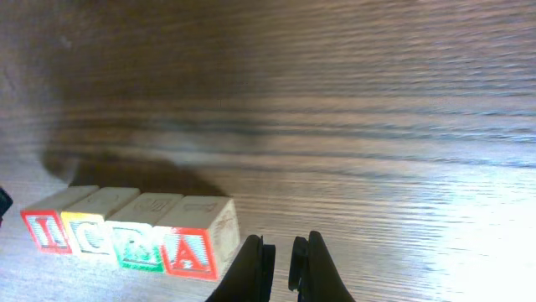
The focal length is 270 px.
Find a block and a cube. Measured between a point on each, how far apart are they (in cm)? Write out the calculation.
Block: pixel (198, 234), depth ≈ 12.6 cm
Cube: pixel (131, 223), depth ≈ 13.6 cm
Offset across the image ≈ 3.6 cm
Depth offset = 13.6 − 12.6 = 1.0 cm
Total distance = √(offset across the image² + depth offset²) = √(3.6² + 1.0²) = 3.7 cm
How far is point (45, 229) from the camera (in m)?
0.155
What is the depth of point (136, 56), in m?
0.138
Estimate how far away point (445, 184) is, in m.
0.119
